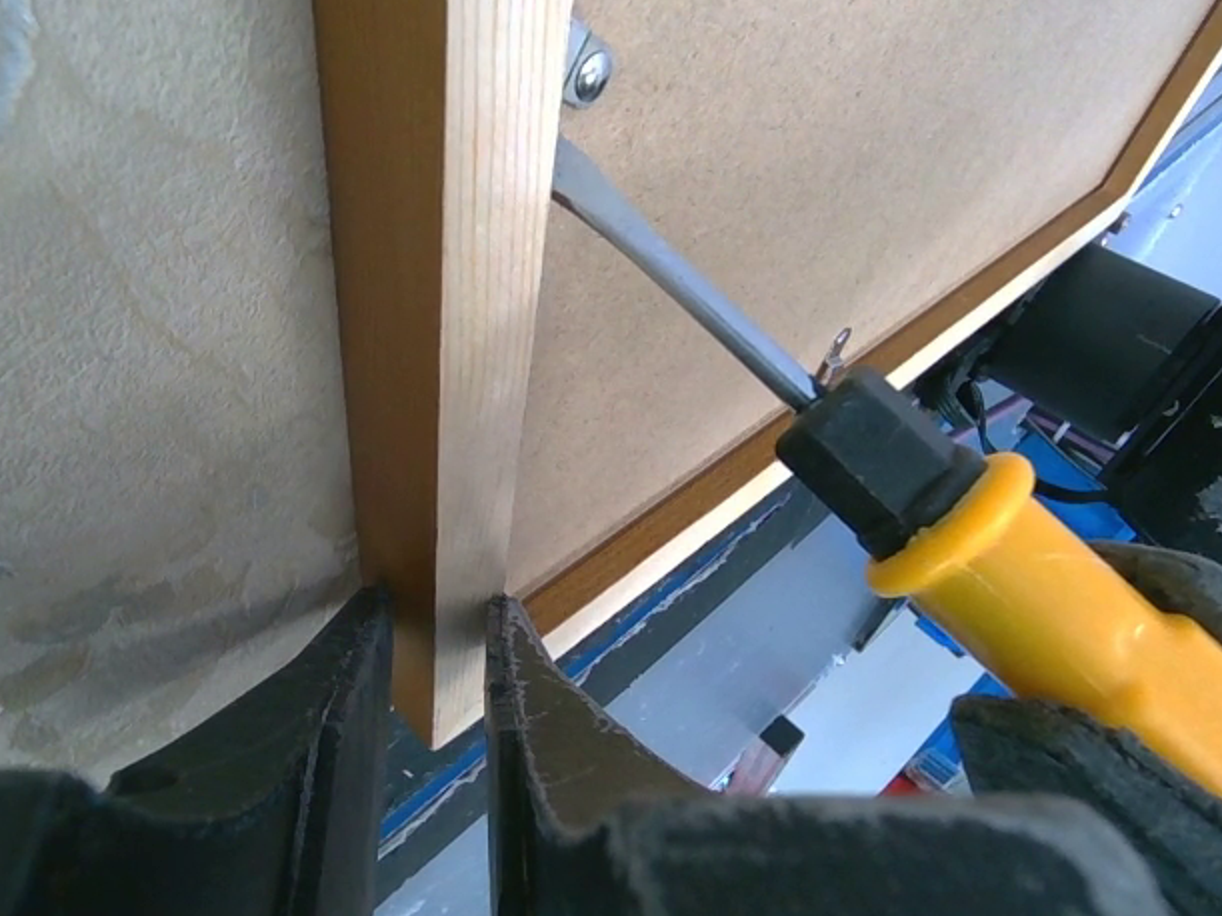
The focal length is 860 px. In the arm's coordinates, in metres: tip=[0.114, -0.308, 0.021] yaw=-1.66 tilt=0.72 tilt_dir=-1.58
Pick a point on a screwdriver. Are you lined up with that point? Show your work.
Screwdriver: pixel (975, 551)
Spot straight below the gripper: (439, 608)
Gap right in the picture ≈ 0.018 m
Gap up in the picture ≈ 0.059 m
Picture right, in the arm's axes = (cos(yaw), sin(yaw)) = (cos(-1.66), sin(-1.66)) = (-0.089, -0.996)
Picture up, in the arm's axes = (-sin(yaw), cos(yaw)) = (0.996, -0.089)
Move = gap right · picture right + gap up · picture up = 0.018 · (-0.089, -0.996) + 0.059 · (0.996, -0.089) = (0.057, -0.023) m
Goal = tip + move = (0.114, -0.308) + (0.057, -0.023) = (0.171, -0.331) m
Length of the move = √(0.057² + (-0.023)²) = 0.061 m
Lined up (within 0.02 m)? 0.061 ≥ 0.02, so no
